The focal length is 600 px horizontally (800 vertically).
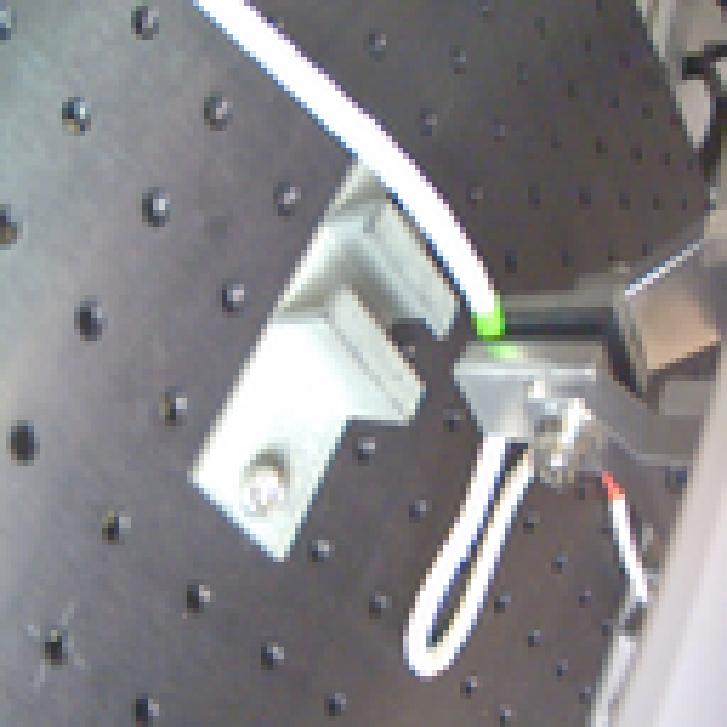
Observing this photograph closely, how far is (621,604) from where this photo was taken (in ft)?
0.82

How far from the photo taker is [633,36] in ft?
0.87

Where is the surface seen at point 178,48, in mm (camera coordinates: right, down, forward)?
(-44, -58, 134)

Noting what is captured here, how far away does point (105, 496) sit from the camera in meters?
0.12

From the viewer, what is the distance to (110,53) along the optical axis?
12.4cm

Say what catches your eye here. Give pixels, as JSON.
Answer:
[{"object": "cable", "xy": [372, 156]}]

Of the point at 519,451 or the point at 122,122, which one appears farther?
the point at 519,451

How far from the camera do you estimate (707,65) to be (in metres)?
0.59

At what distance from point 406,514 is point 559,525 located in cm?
7.9

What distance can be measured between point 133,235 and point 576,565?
0.626 feet

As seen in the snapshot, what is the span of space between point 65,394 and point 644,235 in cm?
25.3

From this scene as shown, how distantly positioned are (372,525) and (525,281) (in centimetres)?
9.0

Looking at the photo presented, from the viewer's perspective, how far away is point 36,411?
0.380ft

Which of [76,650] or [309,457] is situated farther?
[309,457]

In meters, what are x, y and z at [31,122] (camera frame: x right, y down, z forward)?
(-0.072, -0.040, 0.114)

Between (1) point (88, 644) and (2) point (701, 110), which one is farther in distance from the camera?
(2) point (701, 110)

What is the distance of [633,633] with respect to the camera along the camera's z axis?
24.7cm

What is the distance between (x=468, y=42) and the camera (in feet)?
0.63
